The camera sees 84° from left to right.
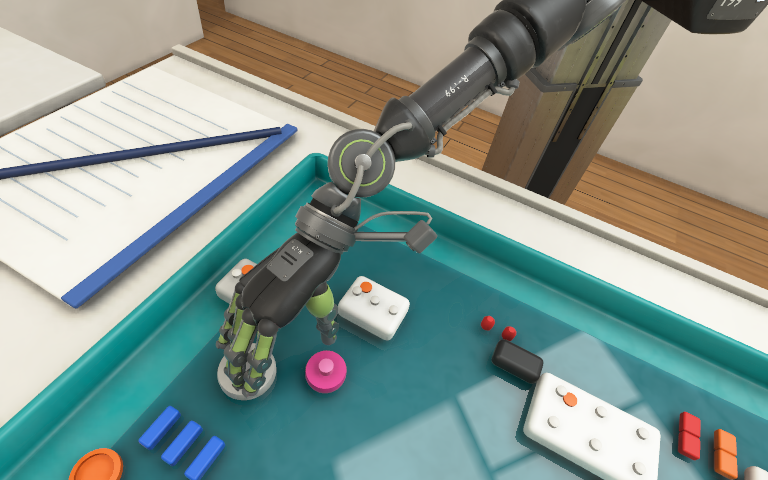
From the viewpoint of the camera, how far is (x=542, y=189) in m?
1.151

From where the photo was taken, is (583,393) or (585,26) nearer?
(585,26)

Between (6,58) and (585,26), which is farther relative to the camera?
(6,58)

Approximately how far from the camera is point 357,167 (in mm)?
385

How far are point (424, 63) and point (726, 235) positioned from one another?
1.674 metres

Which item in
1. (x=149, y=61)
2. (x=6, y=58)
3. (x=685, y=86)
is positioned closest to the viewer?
(x=6, y=58)

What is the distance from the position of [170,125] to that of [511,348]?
0.684m

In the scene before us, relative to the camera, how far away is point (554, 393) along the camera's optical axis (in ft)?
1.616

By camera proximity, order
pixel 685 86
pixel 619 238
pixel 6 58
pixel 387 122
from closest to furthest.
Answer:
pixel 387 122, pixel 619 238, pixel 6 58, pixel 685 86

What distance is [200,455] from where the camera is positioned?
16.59 inches

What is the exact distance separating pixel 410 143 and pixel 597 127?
81.2 centimetres

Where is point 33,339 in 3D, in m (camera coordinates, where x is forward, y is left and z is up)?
(0.504, 0.417, -0.118)

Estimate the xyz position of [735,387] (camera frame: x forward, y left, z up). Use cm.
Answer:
(56.2, -46.6, -19.6)

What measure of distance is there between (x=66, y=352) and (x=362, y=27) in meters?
2.299

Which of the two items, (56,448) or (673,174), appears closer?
(56,448)

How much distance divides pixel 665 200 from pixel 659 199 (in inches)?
1.14

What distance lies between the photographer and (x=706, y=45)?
5.584 ft

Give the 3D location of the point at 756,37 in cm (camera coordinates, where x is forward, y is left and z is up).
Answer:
(161.6, -142.0, 77.2)

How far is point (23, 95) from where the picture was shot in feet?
2.560

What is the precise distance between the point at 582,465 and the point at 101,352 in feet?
1.745

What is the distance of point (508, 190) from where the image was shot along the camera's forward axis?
0.758 metres

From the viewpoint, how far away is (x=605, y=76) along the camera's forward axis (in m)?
0.911

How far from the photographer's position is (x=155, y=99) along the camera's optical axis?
0.809 m
